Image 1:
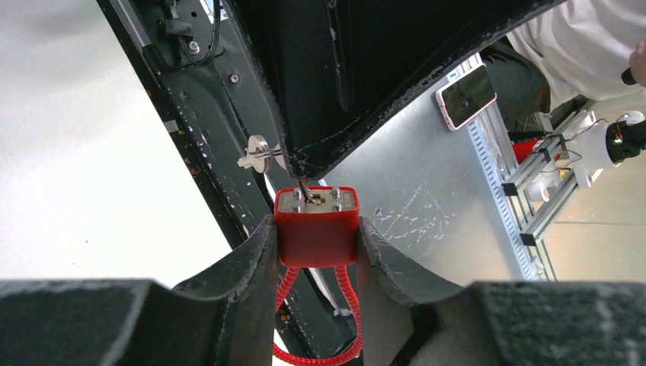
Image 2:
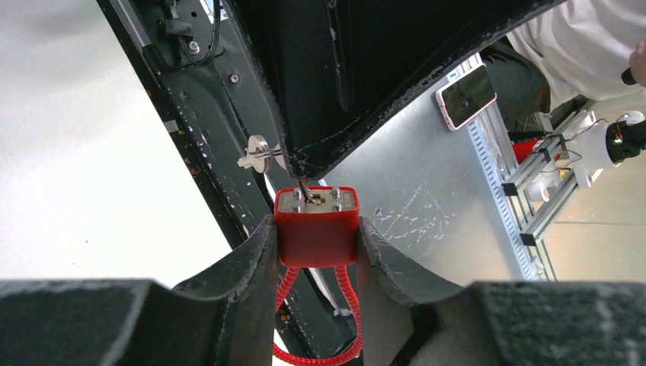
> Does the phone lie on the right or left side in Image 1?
right
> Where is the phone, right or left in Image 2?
right
